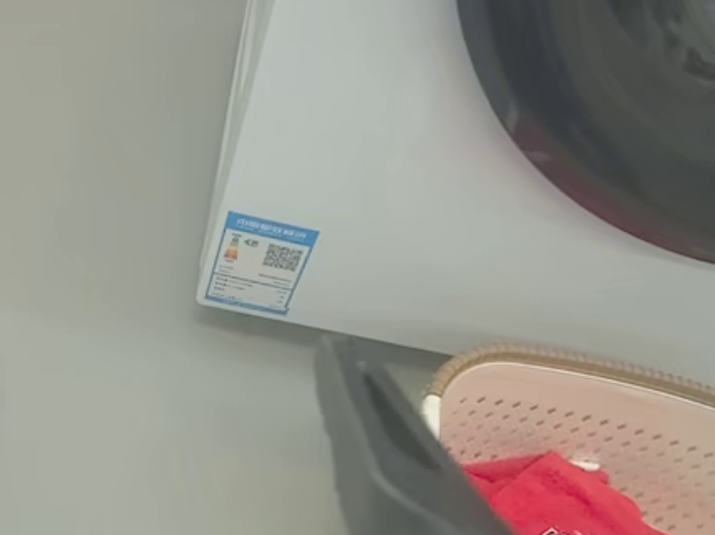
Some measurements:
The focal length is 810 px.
**Is the point at column 5, row 289 less than 40cm out from the lens?**
no

**What's the z-distance of the point at column 586, row 308 from the camera? (in centimetres) Answer in a sentence.**
It's roughly 63.7cm from the lens.

**is the point at column 410, row 22 nearer to camera compared to the point at column 384, row 269**
yes

**what depth is the point at column 243, row 477 at
(in centimetres) Tell me briefly.**
Looks like 60.0cm.

**What is the depth value of the point at column 120, row 509? (in centimetres) Tell me briefly.**
Depth: 55.5cm.

**What distance separates the point at column 176, row 236 from the camera? (in centimetres) Answer in a sentence.**
It's roughly 73.3cm from the lens.

**Measure the point at column 384, row 269 to the point at column 410, row 22, straight line. (in centimetres) Answer in a sentence.**
It comes to 20.7cm.

